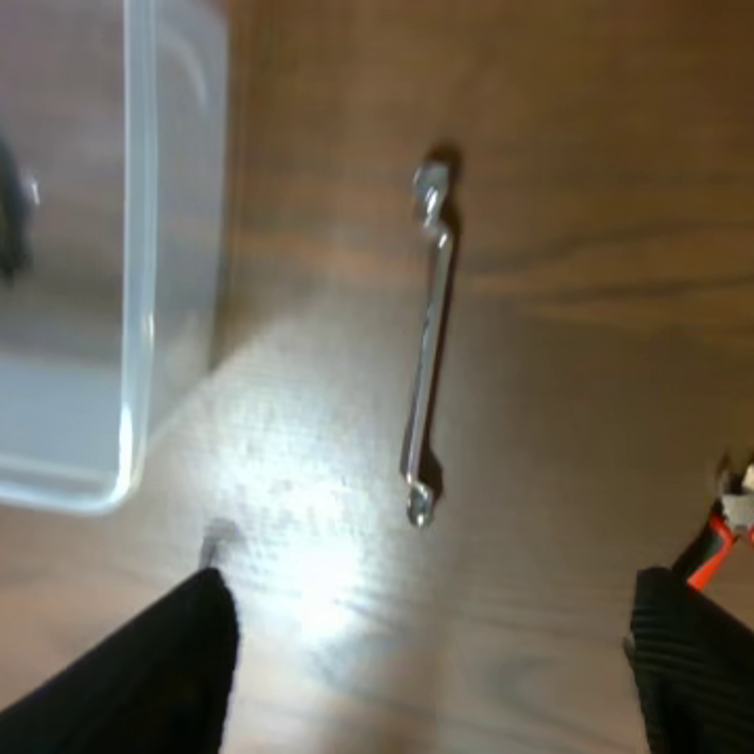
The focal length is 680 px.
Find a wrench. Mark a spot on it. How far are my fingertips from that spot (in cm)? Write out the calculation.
Where the fingertips would meet: pixel (428, 623), depth ~ 9.5 cm
Wrench: pixel (432, 174), depth ~ 28.1 cm
Ahead = object depth - fingertip depth = 28.1 - 9.5 = 18.6 cm
Right of the fingertips ~ 0.1 cm
Down from the fingertips ~ -11.7 cm
Straight-line distance = sqrt(ahead**2 + right**2 + down**2) = sqrt(18.6**2 + 0.1**2 + (-11.7)**2) = 22.0 cm
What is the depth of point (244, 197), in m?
0.293
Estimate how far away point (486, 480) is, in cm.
32.5
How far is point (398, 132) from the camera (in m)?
0.279
